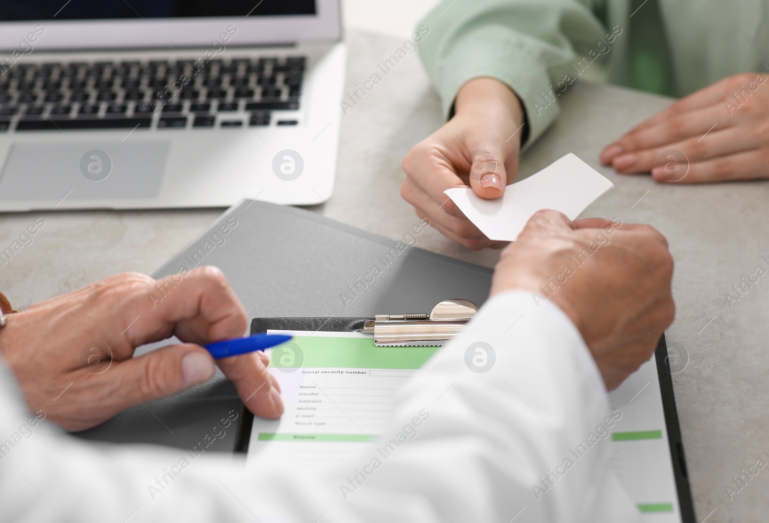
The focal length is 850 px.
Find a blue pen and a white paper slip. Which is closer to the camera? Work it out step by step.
Blue pen: at (244, 344), depth ≈ 44.9 cm
White paper slip: at (533, 197), depth ≈ 52.5 cm
Depths: 44.9 < 52.5
Closer: blue pen
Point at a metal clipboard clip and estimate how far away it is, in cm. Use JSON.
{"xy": [421, 325], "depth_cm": 48.8}
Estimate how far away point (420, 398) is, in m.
0.384
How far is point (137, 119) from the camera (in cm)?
65.3
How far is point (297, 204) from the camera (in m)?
0.600
